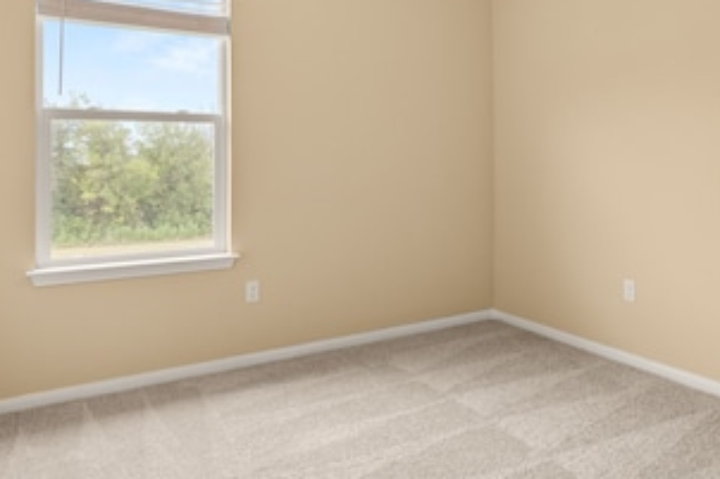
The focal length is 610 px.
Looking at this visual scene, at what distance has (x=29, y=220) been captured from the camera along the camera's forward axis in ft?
10.2

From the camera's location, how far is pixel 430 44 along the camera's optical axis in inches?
160

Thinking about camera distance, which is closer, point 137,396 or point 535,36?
point 137,396

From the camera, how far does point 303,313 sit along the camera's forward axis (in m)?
3.84

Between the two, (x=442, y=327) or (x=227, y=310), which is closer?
(x=227, y=310)

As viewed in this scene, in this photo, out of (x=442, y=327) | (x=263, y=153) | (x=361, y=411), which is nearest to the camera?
(x=361, y=411)

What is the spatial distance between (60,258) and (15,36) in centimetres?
110

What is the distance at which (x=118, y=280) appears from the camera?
10.8 ft

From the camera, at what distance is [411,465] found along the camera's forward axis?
253 cm

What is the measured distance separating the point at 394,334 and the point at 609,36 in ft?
7.64

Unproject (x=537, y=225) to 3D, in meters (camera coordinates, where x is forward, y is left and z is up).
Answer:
(4.09, -1.22, 0.12)

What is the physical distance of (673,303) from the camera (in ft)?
10.6

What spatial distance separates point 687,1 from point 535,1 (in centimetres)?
116

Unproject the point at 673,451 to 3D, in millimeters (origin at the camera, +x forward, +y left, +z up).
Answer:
(2524, -1294, -853)

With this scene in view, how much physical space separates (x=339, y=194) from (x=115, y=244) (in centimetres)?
130

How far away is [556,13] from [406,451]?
2820 mm

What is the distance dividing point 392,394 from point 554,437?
856 millimetres

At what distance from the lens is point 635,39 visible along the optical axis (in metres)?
3.26

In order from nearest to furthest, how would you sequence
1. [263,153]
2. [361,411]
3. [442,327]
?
[361,411] < [263,153] < [442,327]

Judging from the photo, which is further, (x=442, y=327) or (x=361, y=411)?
(x=442, y=327)

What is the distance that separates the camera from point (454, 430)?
111 inches

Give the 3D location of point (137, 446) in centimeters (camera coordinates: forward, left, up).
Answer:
(276, 92, -84)

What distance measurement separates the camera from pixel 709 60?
2.89m
